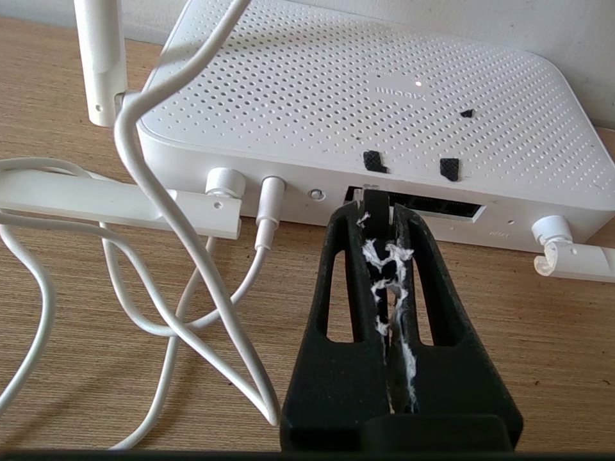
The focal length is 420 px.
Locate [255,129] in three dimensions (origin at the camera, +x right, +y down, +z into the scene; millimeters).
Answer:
(-19, -38, 159)

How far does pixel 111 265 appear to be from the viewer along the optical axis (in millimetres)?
146

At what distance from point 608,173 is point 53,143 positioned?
248 mm

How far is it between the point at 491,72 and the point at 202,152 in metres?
0.154

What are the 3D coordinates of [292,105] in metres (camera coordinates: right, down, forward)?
(-0.006, -0.051, 0.170)

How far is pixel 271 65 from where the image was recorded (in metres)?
0.184

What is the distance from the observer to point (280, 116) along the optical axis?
165 mm

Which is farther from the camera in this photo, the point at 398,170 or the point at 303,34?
the point at 303,34

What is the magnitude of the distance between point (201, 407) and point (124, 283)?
0.169 feet

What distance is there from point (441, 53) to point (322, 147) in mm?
103

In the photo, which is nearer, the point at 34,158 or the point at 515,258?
the point at 34,158

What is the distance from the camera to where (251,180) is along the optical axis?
16.0 centimetres

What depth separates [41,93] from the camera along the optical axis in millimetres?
213

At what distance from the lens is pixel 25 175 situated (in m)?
0.144

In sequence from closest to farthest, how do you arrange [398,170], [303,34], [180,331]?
[180,331] < [398,170] < [303,34]

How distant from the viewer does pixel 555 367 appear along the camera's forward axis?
6.06 inches

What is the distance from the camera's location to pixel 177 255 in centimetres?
16.5
